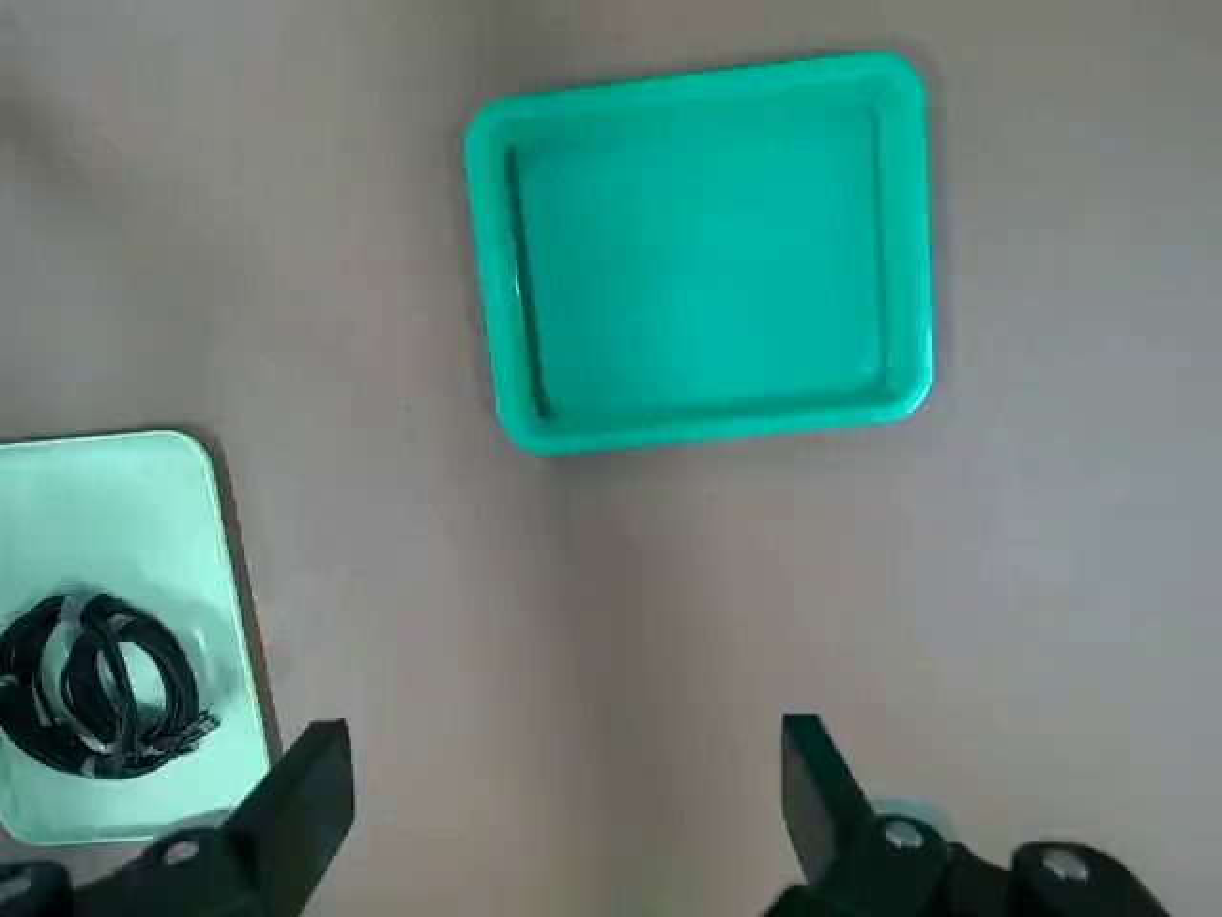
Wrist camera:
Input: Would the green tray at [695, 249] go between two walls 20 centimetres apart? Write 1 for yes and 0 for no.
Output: 0
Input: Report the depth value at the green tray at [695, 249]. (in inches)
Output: Estimated at 22.4 inches.
